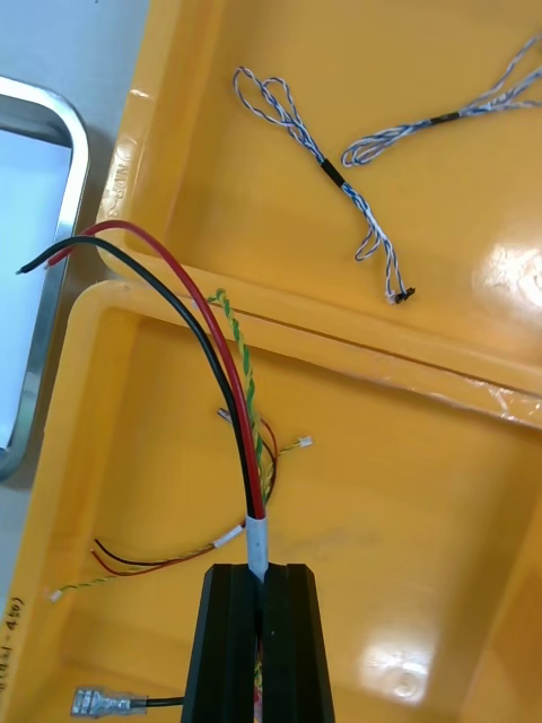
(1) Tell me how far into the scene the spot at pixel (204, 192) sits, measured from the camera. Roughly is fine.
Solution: about 29 centimeters
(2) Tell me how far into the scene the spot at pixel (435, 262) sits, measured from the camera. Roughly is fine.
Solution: about 29 centimeters
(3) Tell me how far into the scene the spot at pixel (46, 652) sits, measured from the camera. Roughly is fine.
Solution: about 30 centimeters
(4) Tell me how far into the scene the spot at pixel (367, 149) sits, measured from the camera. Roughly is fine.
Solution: about 28 centimeters
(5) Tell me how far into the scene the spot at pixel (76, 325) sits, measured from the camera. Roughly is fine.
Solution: about 24 centimeters
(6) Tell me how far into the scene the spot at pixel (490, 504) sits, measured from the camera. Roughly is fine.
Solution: about 31 centimeters
